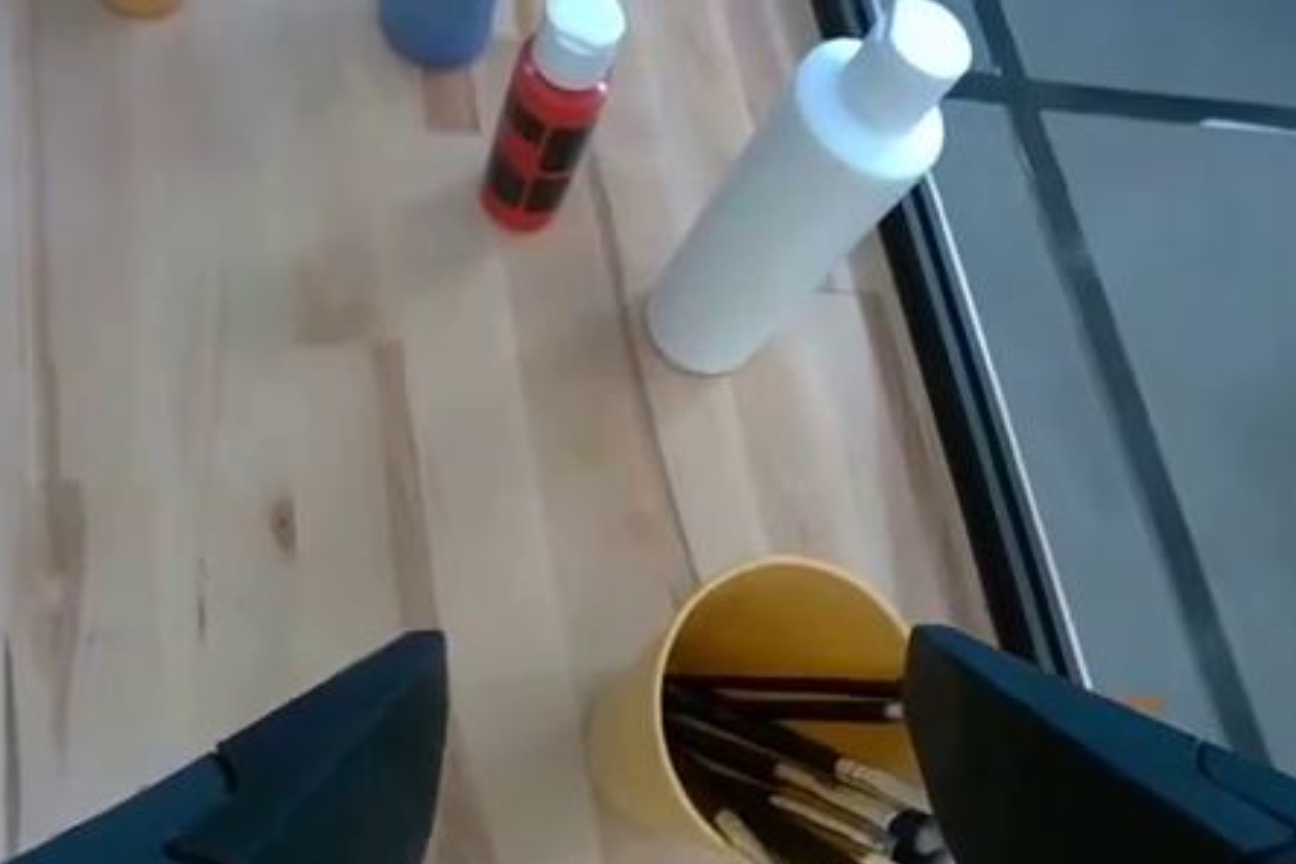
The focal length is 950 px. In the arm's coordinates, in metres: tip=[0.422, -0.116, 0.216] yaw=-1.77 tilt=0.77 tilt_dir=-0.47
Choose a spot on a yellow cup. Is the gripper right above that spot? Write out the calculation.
Yellow cup: at (792, 617)
Where the gripper would land: (468, 811)
Gap right in the image ~ 0.080 m
Gap up in the image ~ 0.050 m
Image right, in the arm's axes = (cos(yaw), sin(yaw)) = (cos(-1.77), sin(-1.77)) = (-0.198, -0.980)
Image up, in the arm's axes = (-sin(yaw), cos(yaw)) = (0.980, -0.198)
Move = gap right * image right + gap up * image up = 0.080 * (-0.198, -0.980) + 0.050 * (0.980, -0.198) = (0.033, -0.088) m
New position = tip + move = (0.422, -0.116) + (0.033, -0.088) = (0.455, -0.204) m
Length of the move = sqrt(0.033**2 + (-0.088)**2) = 0.094 m
Lined up (within 0.02 m)? 0.094 >= 0.02, so no
